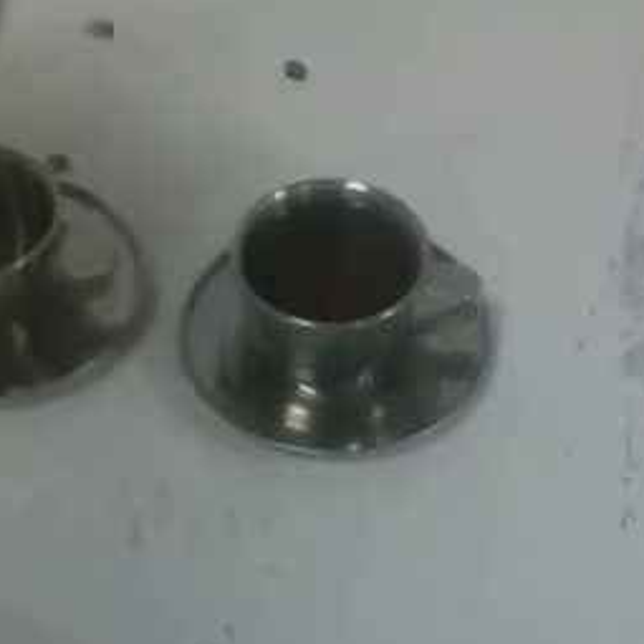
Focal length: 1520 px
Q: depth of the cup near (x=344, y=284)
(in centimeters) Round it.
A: 45 centimeters
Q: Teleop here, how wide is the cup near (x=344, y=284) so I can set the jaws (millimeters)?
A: 64 millimeters
